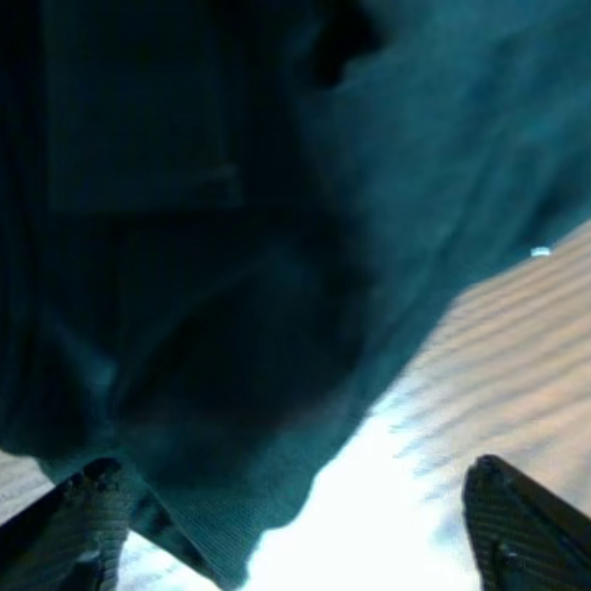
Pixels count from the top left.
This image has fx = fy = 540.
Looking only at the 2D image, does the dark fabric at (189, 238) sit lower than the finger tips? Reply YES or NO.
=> NO
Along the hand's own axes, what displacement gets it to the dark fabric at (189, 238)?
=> 0.9in to the left, 1.3in up, 1.4in forward
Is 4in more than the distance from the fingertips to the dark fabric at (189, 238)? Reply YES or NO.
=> YES
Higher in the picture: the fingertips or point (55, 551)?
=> the fingertips
